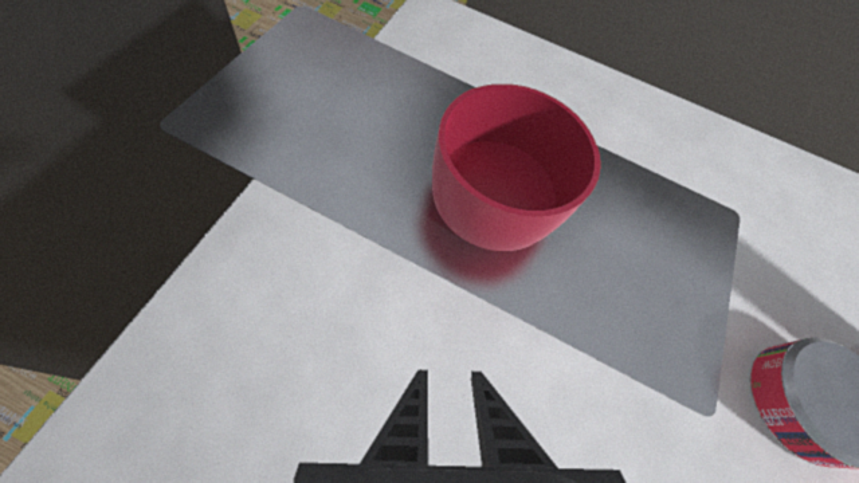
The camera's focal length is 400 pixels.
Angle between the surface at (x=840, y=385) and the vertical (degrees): 90
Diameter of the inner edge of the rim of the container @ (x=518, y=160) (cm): 11
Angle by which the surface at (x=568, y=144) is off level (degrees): 88
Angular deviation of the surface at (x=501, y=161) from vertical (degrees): 90
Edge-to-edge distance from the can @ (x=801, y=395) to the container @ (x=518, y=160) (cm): 18
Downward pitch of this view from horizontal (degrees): 63
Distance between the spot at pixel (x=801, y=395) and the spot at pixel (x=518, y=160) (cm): 26
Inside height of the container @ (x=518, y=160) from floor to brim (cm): 6
